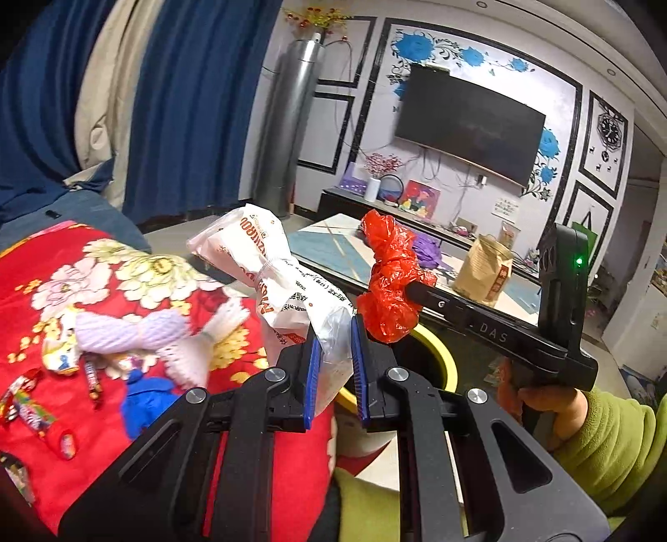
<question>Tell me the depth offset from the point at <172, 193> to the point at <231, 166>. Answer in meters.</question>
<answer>The front-to-back separation from the point at <172, 193> back to the point at <231, 166> is 0.38 meters.</answer>
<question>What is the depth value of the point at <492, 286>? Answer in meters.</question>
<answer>The point at <492, 286> sits 0.81 meters from the camera.</answer>
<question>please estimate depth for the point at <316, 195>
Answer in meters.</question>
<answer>The distance between the lens and the point at <316, 195> is 2.58 meters.</answer>
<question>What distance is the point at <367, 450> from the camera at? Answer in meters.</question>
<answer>The point at <367, 450> lies at roughly 0.44 meters from the camera.</answer>
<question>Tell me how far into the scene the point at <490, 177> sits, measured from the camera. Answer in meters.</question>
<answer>The point at <490, 177> sits 1.81 meters from the camera.</answer>
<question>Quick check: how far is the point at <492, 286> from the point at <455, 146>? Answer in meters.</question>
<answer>The distance from the point at <492, 286> to the point at <455, 146> is 1.54 meters.</answer>
